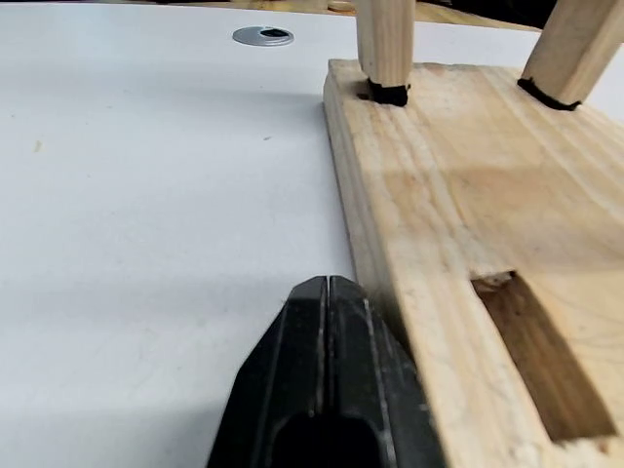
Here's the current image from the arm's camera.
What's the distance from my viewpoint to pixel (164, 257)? 11 centimeters
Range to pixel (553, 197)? 11 centimeters
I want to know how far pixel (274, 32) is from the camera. 31 centimeters
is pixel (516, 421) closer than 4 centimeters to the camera nope
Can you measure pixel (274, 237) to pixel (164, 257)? 4 centimeters
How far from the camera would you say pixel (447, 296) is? 8 centimeters
